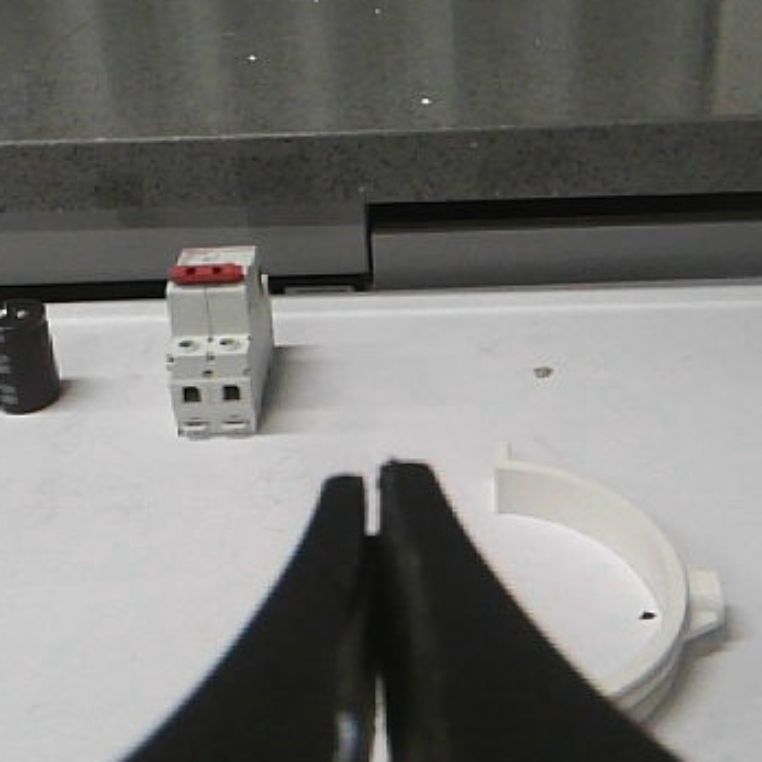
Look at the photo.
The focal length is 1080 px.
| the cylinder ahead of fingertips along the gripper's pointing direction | 0.344 m. |
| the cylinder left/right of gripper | Left. |
